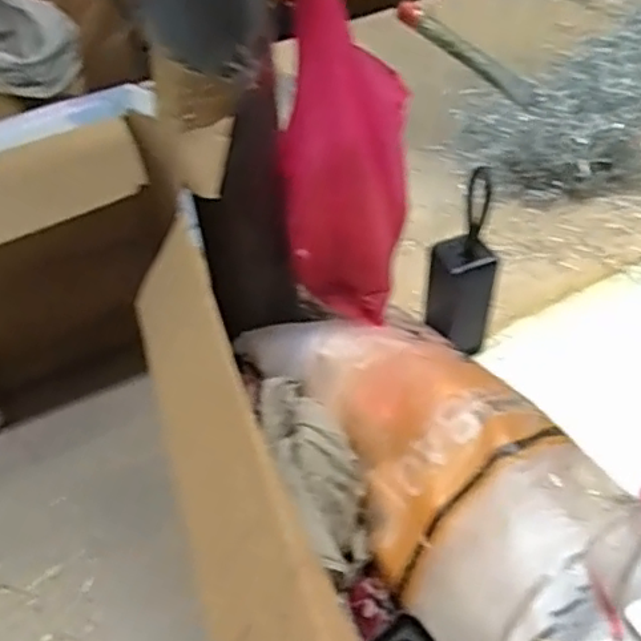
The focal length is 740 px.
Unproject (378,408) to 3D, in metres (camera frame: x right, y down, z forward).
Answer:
(0.048, 0.074, 0.619)

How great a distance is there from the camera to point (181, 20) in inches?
19.71

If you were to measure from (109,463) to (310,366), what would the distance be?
211 millimetres

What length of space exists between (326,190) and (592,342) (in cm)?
37.5

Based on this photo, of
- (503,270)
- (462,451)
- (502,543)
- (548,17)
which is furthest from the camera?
(548,17)

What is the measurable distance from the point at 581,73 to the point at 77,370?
710mm

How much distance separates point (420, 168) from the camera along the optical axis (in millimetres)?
1001

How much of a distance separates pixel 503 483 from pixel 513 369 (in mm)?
264

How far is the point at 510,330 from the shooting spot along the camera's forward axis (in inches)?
31.57

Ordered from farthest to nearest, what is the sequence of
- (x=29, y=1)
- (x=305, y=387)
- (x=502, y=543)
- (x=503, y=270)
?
(x=29, y=1)
(x=503, y=270)
(x=305, y=387)
(x=502, y=543)

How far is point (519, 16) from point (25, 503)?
47.80 inches

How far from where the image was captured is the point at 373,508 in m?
0.60

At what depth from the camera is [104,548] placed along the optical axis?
639 millimetres

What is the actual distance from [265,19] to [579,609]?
19.40 inches

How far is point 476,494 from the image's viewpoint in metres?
0.53

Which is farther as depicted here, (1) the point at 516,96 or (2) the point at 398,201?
(1) the point at 516,96

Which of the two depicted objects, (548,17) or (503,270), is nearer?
(503,270)

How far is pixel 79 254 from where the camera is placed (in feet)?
2.33

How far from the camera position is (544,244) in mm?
898

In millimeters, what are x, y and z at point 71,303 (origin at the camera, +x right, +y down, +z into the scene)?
(-244, -16, 731)

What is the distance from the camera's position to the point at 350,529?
0.59 meters

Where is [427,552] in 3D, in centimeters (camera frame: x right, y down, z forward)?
(7.8, 16.9, 54.5)

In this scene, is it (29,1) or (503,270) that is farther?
(29,1)
